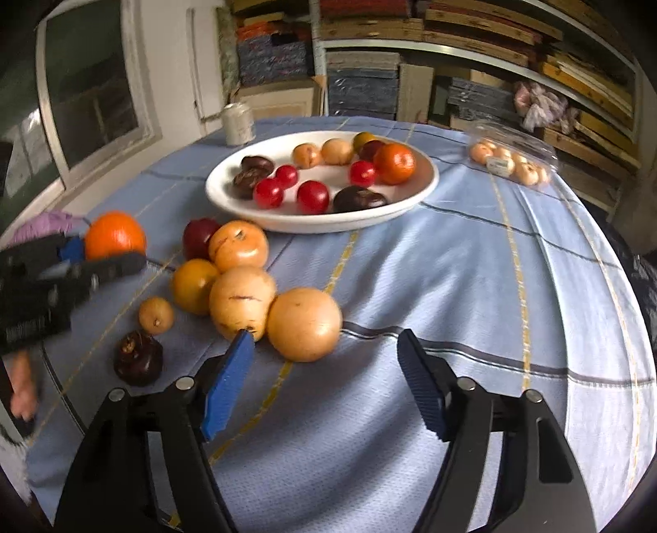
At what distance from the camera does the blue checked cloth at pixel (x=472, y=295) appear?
Roughly 162mm.
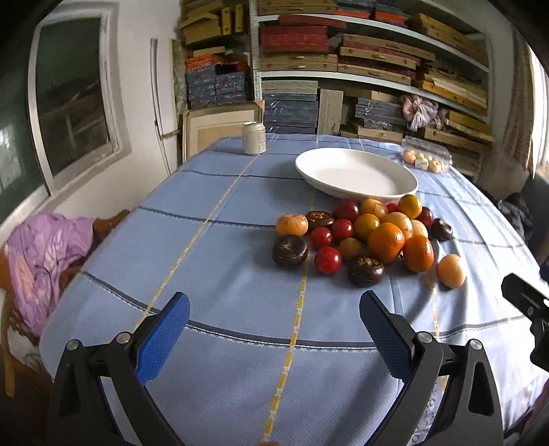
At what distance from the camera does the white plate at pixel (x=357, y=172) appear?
Roughly 436mm.
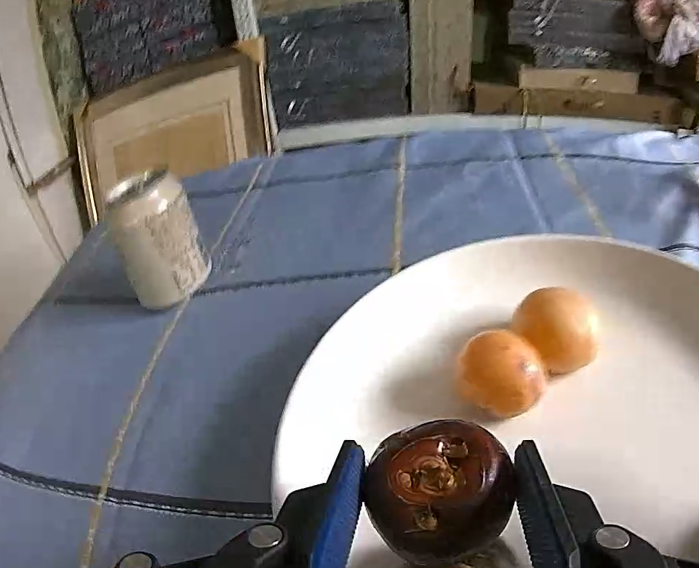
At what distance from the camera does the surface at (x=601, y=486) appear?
Roughly 145mm.
